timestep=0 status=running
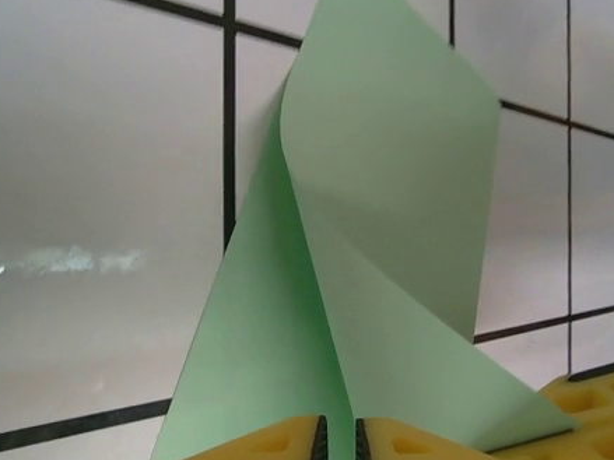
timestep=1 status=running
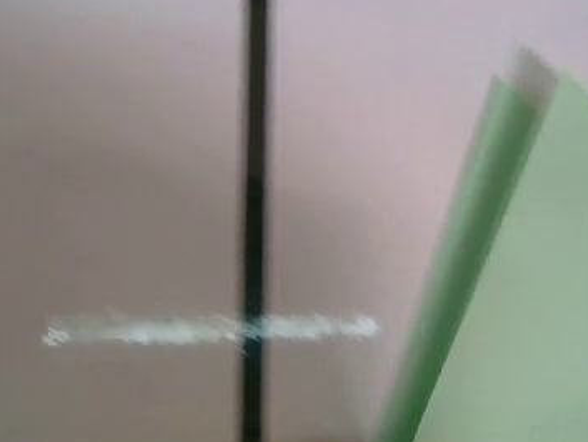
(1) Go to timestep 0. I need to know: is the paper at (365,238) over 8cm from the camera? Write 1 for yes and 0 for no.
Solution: 1
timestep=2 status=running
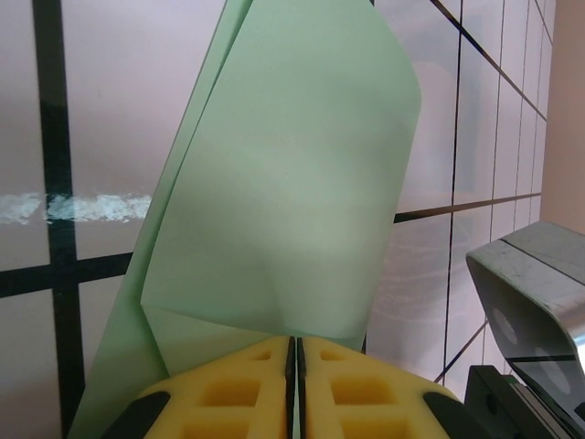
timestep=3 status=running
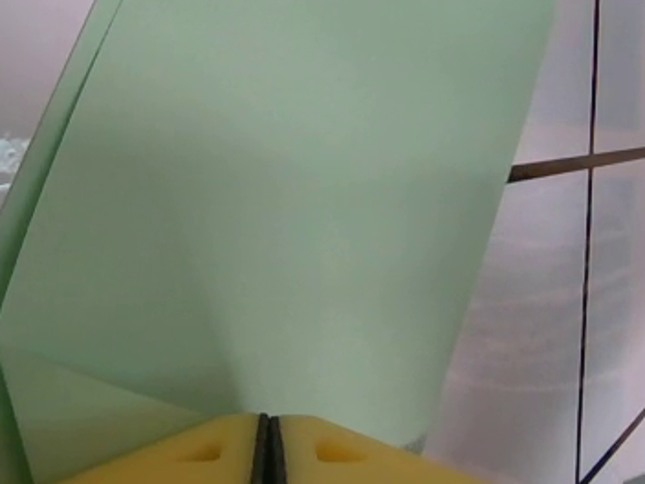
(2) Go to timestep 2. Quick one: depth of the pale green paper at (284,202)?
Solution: The pale green paper at (284,202) sits about 9.6cm away.
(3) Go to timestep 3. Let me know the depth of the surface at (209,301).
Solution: Its depth is about 9.2cm.
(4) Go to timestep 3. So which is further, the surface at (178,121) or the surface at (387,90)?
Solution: The farther one is the surface at (387,90).
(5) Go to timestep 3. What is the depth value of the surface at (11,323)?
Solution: That's 7.3cm.
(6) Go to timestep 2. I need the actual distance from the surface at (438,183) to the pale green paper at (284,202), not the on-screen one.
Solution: About 12.3cm apart.
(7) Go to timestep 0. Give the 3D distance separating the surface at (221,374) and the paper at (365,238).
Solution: Around 6.6cm.
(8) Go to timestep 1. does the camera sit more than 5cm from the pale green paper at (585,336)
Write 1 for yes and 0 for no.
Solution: 1
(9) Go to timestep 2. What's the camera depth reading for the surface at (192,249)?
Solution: Somewhere near 7.7cm.
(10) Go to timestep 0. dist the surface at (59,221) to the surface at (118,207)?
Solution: The distance is about 1.3cm.
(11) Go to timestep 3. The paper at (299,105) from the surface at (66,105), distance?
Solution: approx 3.7cm
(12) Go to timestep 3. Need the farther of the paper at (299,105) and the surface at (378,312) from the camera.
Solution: It would be the surface at (378,312).
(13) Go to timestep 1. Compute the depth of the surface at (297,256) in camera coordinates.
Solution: Estimated at 9.5cm.
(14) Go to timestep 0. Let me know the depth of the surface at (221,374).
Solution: Somewhere near 14.9cm.
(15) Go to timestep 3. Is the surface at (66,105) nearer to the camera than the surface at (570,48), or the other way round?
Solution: The surface at (66,105) sits closer.
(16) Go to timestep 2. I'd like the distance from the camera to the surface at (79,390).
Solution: Close to 6.3cm.
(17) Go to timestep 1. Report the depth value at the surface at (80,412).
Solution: It's roughly 8.0cm from the lens.
